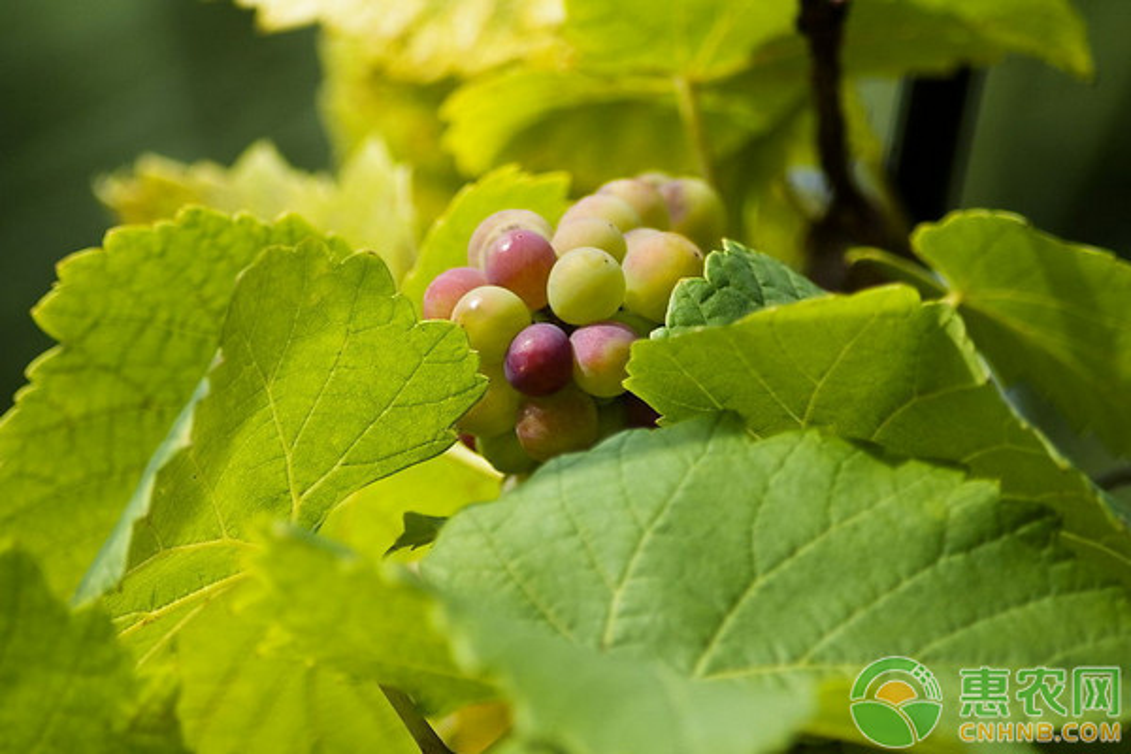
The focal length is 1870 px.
What's the depth to the surface at (983, 393)?
0.316 meters

What's the depth to the surface at (922, 328)?
0.315 meters

What's the depth to the pink grape at (521, 264)?
0.335 meters

What's the depth to the surface at (115, 261)?
0.366 meters

What's the depth to the grape cluster?
0.331 meters

What's the depth to the grape at (656, 270)?
0.334 meters

